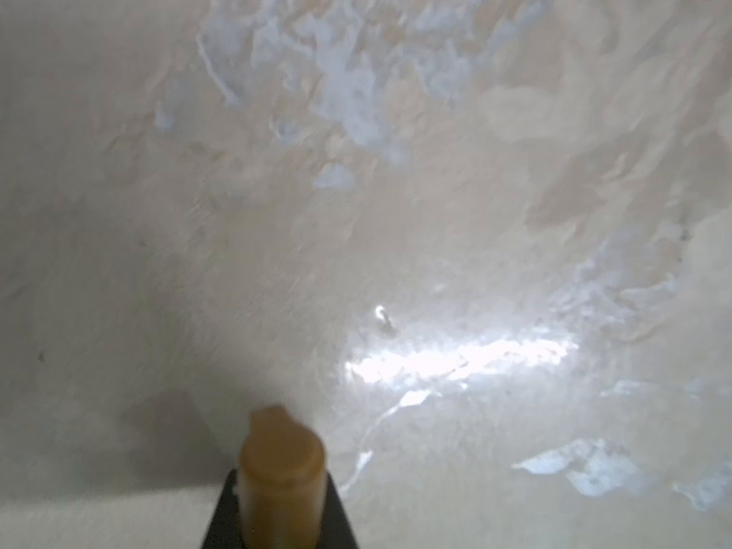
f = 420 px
### distance from camera to the gold cap at 281,497?
A. 37mm
B. 63mm
B. 63mm

### how far away is the spot at 457,410 from the camera in this shot
A. 69mm
B. 111mm
B. 111mm

### Tell me whether the spot at 104,207 is closer to the camera than the spot at 565,454.
A. No
B. Yes
B. Yes

### Is the camera more than 200mm away from the spot at 346,118?
A. Yes
B. No
B. No

### Could you estimate how far the spot at 695,102 is from the camera?
A. 48mm
B. 103mm
B. 103mm

### How far does the camera sit from the spot at 288,480?
A. 36mm
B. 63mm
B. 63mm

### depth from camera for the spot at 207,115
A. 16mm
B. 74mm
C. 7mm
D. 35mm
B. 74mm

### Please estimate how far the spot at 457,410 lies from the gold cap at 281,497.
A. 33mm
B. 59mm
C. 19mm
D. 104mm
B. 59mm

